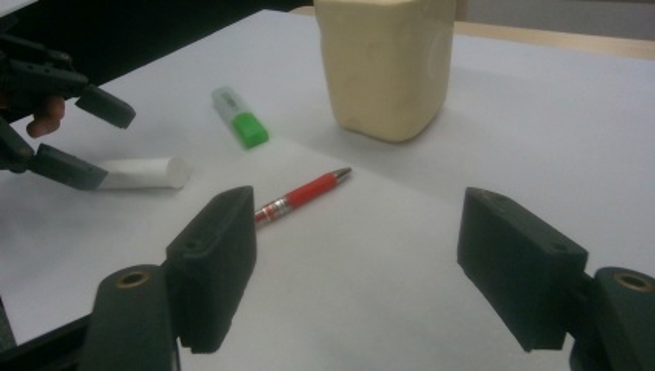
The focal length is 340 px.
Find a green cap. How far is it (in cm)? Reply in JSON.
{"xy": [249, 127], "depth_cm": 31.1}
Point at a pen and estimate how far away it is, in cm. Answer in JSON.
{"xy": [275, 209], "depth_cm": 23.5}
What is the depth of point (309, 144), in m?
0.30
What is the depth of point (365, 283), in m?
0.19
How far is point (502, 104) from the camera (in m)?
0.30
